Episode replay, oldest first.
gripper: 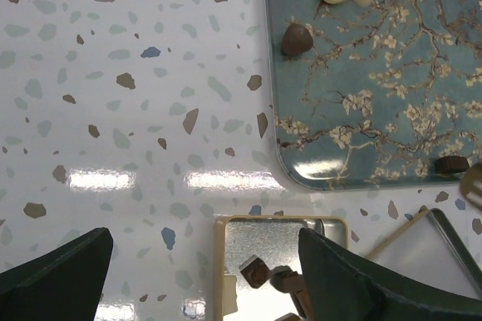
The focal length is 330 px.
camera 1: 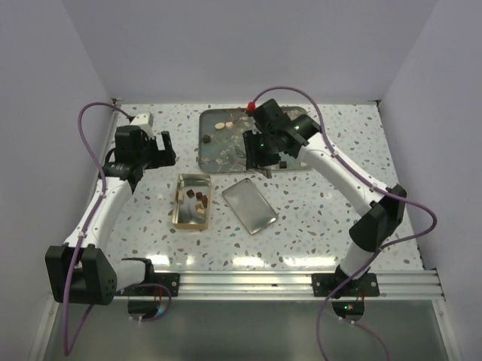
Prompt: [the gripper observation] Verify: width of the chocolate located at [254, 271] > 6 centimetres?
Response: Nope

